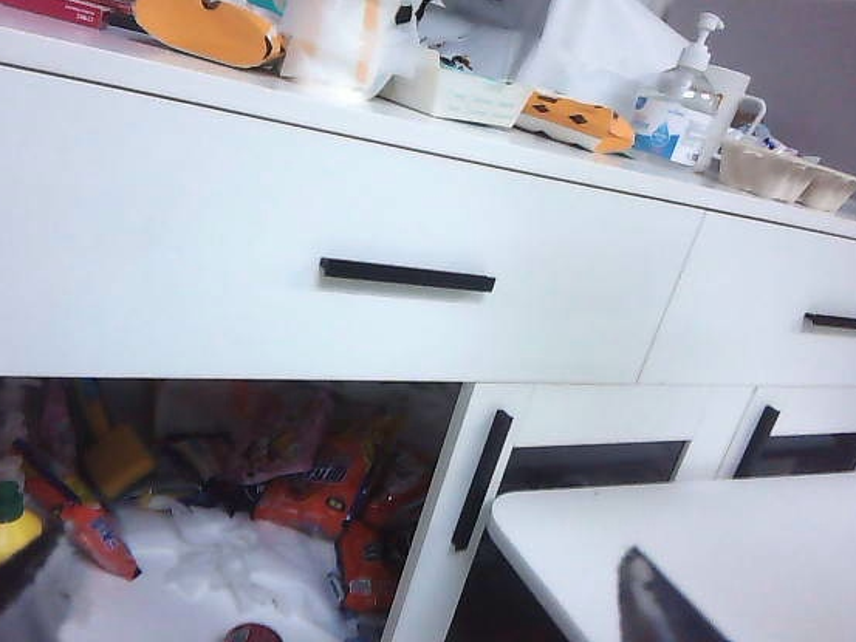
Query: how far left-right is the drawer handle located at [336, 269] relative to the hand
Round it.
Result: Left: 5 cm.
Query: What's the along-axis gap between the gripper tips and the drawer handle located at [336, 269]? Round it.
Result: 37 cm.
